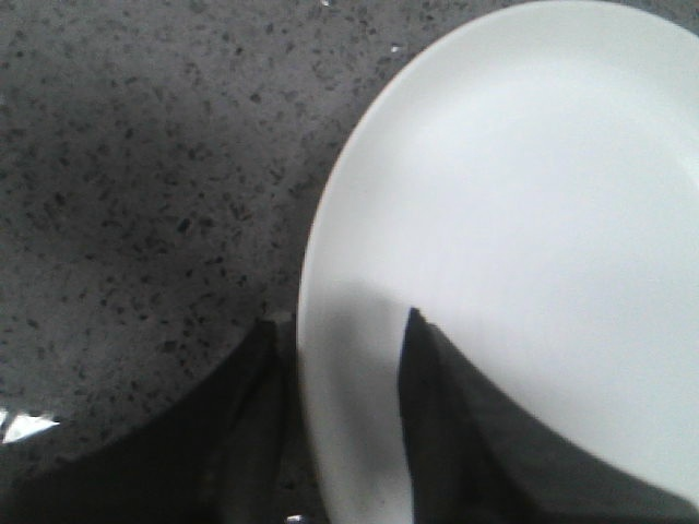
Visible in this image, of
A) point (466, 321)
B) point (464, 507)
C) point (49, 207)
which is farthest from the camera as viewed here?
point (466, 321)

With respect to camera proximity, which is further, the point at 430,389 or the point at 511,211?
the point at 511,211

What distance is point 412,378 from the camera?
0.398 ft

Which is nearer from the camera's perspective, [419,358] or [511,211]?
[419,358]

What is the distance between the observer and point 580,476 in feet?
0.22

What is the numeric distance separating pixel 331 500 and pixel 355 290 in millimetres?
49

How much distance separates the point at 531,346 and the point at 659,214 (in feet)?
0.23

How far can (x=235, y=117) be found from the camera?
0.470 ft

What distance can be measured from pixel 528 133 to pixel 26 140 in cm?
13.8

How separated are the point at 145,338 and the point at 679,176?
178 millimetres

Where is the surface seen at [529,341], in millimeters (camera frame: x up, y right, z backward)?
(-30, 52, -157)

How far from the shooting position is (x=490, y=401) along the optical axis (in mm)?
87

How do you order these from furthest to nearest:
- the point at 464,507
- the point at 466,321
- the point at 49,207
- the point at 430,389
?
the point at 466,321
the point at 49,207
the point at 430,389
the point at 464,507

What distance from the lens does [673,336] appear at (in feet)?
0.57

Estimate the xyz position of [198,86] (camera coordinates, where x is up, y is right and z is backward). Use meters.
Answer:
(0.040, -0.040, -0.141)

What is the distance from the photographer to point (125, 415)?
0.404 feet

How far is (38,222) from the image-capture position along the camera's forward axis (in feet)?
0.41

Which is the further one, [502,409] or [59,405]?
[59,405]

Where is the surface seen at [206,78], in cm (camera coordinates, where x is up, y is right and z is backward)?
(4.2, -3.8, -14.3)

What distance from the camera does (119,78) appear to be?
136mm

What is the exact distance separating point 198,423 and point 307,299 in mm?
47

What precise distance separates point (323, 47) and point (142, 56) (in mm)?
49

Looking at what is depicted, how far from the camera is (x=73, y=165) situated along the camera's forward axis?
0.423ft
